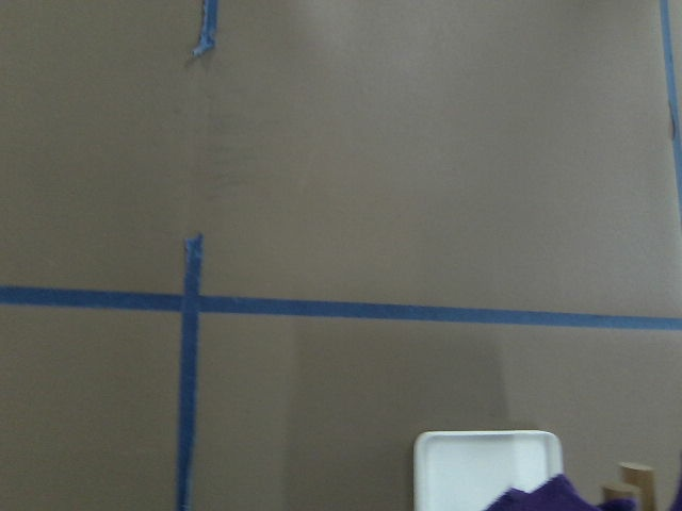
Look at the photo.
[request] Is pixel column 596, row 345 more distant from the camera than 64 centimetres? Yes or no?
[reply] No.
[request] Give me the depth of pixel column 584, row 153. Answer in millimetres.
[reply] 401 millimetres or so.
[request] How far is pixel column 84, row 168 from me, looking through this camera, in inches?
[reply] About 11.2 inches.
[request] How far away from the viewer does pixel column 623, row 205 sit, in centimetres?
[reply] The camera is 40.6 centimetres from pixel column 623, row 205.
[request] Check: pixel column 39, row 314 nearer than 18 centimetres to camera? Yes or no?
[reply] No.
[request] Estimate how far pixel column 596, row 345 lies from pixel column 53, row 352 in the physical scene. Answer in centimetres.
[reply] It comes to 36.7 centimetres.
